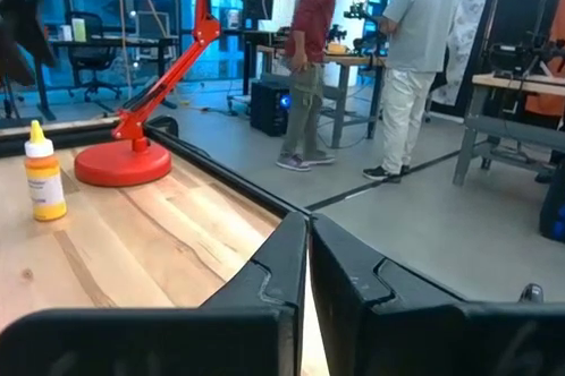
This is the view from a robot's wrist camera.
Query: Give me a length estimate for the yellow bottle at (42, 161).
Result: 12.1 cm
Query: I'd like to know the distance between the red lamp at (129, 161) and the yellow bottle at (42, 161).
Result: 16.2 cm
